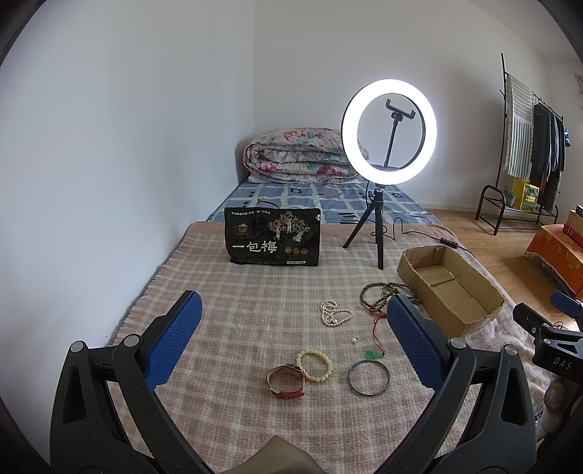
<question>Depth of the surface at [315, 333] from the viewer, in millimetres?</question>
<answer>approximately 377 mm</answer>
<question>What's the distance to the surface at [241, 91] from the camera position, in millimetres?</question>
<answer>approximately 1225 mm</answer>
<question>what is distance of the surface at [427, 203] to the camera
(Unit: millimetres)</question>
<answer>approximately 1853 mm</answer>
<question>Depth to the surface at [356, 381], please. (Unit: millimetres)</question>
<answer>approximately 280 mm</answer>
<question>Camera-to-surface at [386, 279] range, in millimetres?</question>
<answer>approximately 507 mm</answer>
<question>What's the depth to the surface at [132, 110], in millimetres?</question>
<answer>approximately 362 mm</answer>
